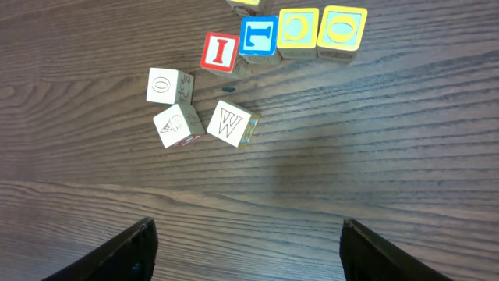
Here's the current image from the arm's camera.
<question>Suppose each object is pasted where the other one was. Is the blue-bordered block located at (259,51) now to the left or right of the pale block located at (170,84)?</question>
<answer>Left</answer>
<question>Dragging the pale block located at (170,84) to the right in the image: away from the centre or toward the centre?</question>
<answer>Toward the centre</answer>
